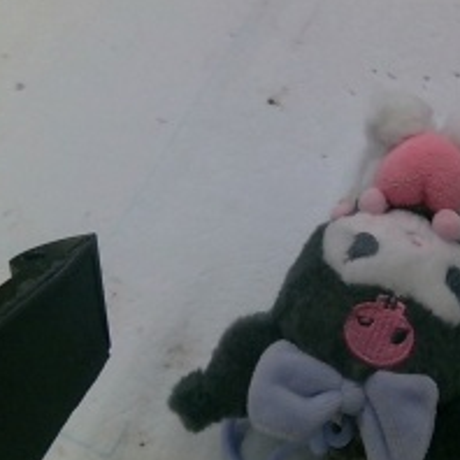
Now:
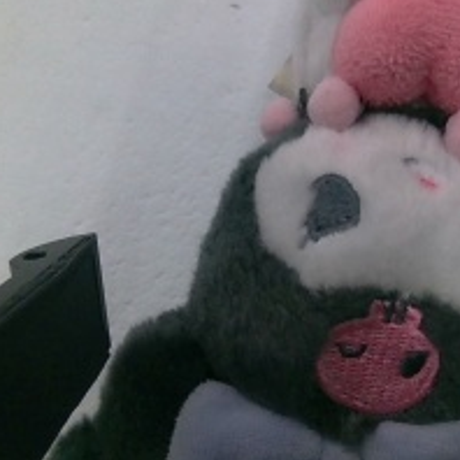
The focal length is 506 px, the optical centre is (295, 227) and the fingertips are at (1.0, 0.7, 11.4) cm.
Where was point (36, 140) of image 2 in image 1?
[186, 221]
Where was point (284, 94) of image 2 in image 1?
[347, 203]
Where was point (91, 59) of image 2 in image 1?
[230, 178]
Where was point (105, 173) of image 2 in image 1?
[226, 245]
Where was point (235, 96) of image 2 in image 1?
[317, 208]
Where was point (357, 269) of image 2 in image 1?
[372, 275]
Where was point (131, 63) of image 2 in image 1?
[254, 183]
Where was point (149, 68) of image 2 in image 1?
[265, 186]
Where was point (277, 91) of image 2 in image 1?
[343, 203]
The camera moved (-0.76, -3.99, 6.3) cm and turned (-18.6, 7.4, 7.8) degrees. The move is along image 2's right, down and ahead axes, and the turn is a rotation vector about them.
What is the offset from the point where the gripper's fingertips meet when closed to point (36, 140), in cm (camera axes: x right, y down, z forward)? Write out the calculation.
In image 1: (186, 221)
Lens distortion: small
Without the rotation = (186, 221) rotated by (18.6, -7.4, -7.8) degrees = (95, 68)
Shift in y = 68 - 140 = -72 px
Pixels from centre = 68 - 227 = -159 px
Depth = (focal length * move down - pixels from centre * move ahead) / shift = (506 * (-3.99) - (-159) * 6.3) / (-72) = (-2018.94 - (-1001.7)) / (-72) = -1017.24 / (-72) = 14.1 cm
Right of the camera = (x - centre x) * depth / focal length = (36 - 295) * 14.1 / 506 = -7.2 cm
Down from the camera = (y - centre y) * depth / focal length = (140 - 227) * 14.1 / 506 = -2.4 cm
Offset = (right, down, depth) - fingertips = (-7.2, -2.4, 14.1) - (1.0, 0.7, 11.4) = (-8.2, -3.1, 2.7) cm
If I closed now, would that point be between the fingertips? no
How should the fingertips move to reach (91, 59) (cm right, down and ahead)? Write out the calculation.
In image 1: (230, 178)
Lens distortion: small
Without the rotation = (230, 178) rotated by (18.6, -7.4, -7.8) degrees = (134, 12)
Shift in y = 12 - 59 = -47 px
Pixels from centre = 12 - 227 = -215 px
Depth = (focal length * move down - pixels from centre * move ahead) / shift = (506 * (-3.99) - (-215) * 6.3) / (-47) = (-2018.94 - (-1354.5)) / (-47) = -664.44 / (-47) = 14.1 cm
Right of the camera = (x - centre x) * depth / focal length = (91 - 295) * 14.1 / 506 = -5.7 cm
Down from the camera = (y - centre y) * depth / focal length = (59 - 227) * 14.1 / 506 = -4.7 cm
Offset = (right, down, depth) - fingertips = (-5.7, -4.7, 14.1) - (1.0, 0.7, 11.4) = (-6.7, -5.4, 2.7) cm
If I closed now, would that point be between the fingertips? no
